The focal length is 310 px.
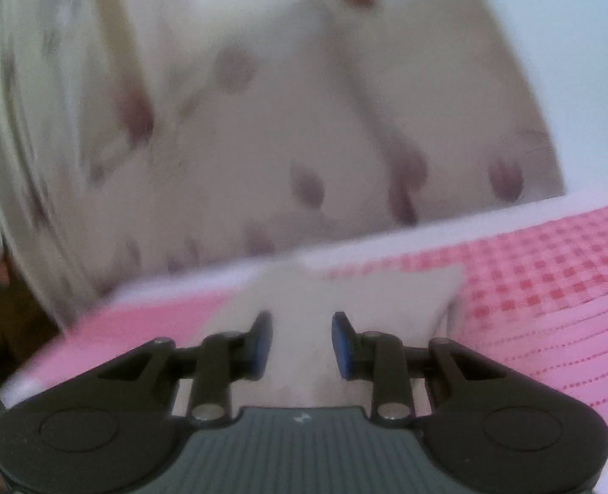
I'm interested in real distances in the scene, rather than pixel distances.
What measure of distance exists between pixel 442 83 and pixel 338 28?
5.98 inches

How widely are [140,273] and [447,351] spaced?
2.685 ft

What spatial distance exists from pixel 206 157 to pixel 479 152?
0.445 meters

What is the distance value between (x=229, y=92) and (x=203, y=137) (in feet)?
0.314

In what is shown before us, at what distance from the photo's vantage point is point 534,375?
160mm

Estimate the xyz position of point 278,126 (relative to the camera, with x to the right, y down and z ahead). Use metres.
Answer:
(-0.040, -0.187, 0.467)

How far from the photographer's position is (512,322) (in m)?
0.213

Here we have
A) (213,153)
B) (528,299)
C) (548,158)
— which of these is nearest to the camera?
(528,299)

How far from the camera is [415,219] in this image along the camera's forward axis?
0.454 m

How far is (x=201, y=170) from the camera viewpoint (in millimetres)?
539

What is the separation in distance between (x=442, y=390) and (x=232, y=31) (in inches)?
20.78

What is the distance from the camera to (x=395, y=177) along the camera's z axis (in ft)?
1.452

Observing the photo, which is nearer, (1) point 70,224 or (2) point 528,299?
(2) point 528,299

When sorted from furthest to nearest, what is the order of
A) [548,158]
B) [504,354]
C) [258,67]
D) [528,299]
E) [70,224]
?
[70,224]
[258,67]
[548,158]
[528,299]
[504,354]

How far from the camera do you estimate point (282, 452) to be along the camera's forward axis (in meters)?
0.046

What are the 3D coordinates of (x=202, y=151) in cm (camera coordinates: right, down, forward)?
(-18.0, -16.9, 52.4)

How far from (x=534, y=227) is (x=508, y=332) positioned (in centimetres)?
18.0

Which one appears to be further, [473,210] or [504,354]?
[473,210]

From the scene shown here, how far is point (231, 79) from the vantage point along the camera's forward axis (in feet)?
1.466

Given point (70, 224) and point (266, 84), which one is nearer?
point (266, 84)

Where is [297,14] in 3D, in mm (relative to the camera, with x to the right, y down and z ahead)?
(-9, -337, 367)

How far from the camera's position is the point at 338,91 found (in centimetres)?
41.0

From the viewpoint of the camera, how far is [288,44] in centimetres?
39.4
